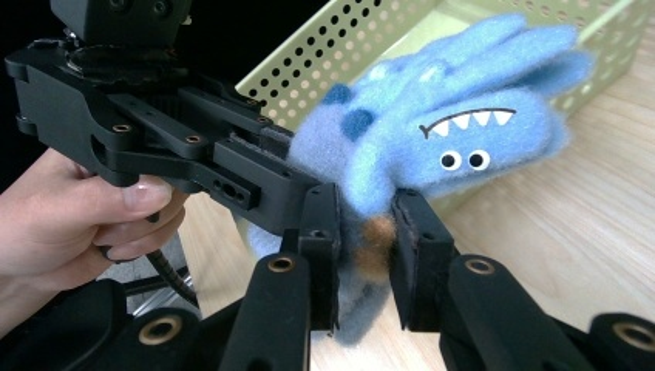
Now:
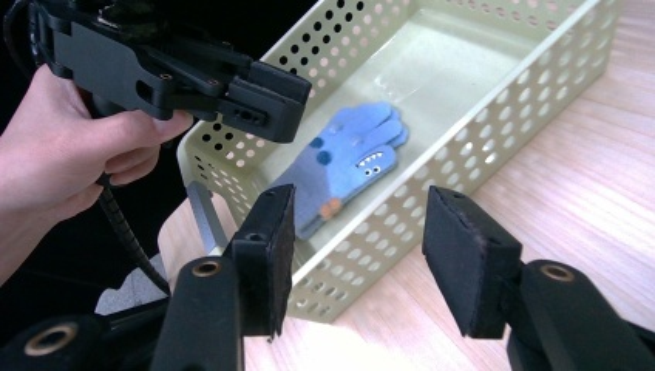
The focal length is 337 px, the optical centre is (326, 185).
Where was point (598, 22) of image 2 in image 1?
[630, 21]
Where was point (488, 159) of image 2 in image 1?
hidden
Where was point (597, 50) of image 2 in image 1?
[625, 48]
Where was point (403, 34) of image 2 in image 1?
[428, 23]
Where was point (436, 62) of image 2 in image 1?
hidden
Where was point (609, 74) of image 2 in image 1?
[633, 73]
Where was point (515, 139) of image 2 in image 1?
hidden
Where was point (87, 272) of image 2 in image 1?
hidden
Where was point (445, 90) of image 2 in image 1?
hidden
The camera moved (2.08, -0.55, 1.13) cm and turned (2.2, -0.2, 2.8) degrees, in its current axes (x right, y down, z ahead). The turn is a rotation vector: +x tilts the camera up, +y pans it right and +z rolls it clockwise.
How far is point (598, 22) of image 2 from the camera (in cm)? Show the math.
Same point in image 1: (630, 21)
Lens distortion: small
Corrected for the turn = (630, 21) rotated by (-2.2, 0.2, -2.8) degrees = (619, 22)
Parallax in x = 619 - 598 = 21 px
Pixels from centre = 619 - 326 = 293 px
Depth = (focal length * move right - pixels from centre * move ahead) / parallax = (337 * 2.08 - 293 * 1.13) / 21 = (700.96 - 331.09) / 21 = 369.87 / 21 = 17.6 cm
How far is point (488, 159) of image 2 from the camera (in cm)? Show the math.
Same point in image 1: hidden, so can't triangulate
Depth: about 22.0 cm
